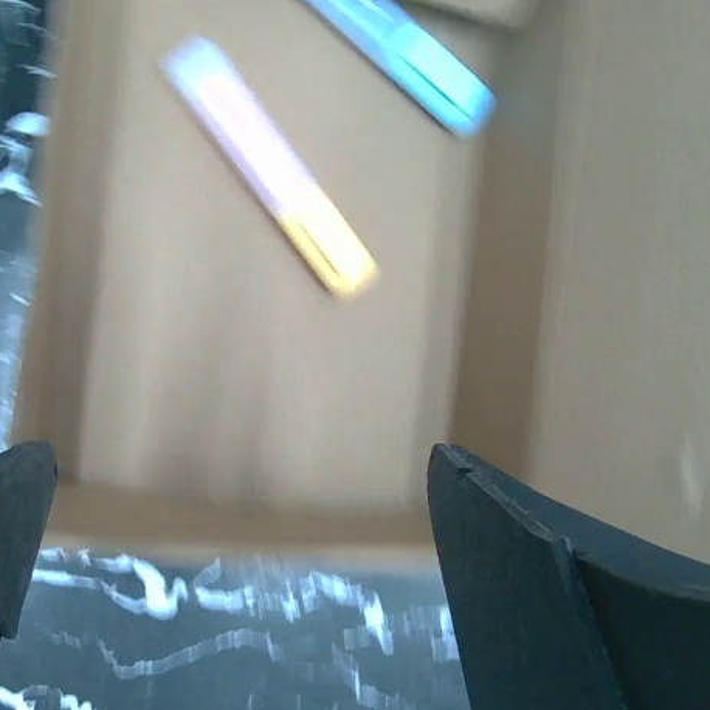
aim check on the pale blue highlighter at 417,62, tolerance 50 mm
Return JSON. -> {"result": false}
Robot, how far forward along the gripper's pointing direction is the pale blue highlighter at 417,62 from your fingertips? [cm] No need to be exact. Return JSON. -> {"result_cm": 21}
